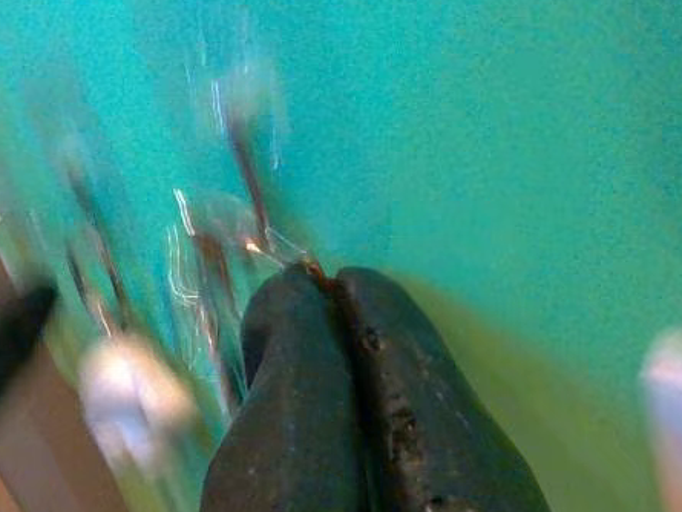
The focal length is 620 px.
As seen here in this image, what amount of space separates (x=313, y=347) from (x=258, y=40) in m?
0.05

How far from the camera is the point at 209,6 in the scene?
10.0 centimetres

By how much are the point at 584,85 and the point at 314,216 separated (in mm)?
50

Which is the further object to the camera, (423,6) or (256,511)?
(423,6)

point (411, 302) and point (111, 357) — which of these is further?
point (111, 357)

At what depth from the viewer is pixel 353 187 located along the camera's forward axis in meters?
0.10

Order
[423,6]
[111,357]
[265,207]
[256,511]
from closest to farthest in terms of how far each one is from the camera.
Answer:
[256,511]
[423,6]
[265,207]
[111,357]

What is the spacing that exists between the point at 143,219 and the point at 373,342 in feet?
0.28

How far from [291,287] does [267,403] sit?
0.03 metres

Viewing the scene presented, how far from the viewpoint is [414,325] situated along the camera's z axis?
85 mm

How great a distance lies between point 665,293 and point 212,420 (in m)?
0.12

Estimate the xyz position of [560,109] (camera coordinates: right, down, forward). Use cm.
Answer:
(2.4, -1.6, 7.2)

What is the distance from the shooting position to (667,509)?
0.08m

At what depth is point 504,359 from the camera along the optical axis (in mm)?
91

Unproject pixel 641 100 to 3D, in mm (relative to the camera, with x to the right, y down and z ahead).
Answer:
(31, -16, 66)

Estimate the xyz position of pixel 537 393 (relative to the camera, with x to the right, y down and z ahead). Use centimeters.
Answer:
(2.8, 1.9, 9.0)

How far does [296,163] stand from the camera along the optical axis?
103mm

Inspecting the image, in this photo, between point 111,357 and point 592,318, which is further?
point 111,357

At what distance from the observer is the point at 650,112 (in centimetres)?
6.6

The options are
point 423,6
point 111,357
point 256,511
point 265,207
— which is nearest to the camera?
point 256,511

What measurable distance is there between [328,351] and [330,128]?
0.04 m

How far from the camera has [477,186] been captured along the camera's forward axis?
0.271 feet

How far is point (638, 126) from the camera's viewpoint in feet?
0.22
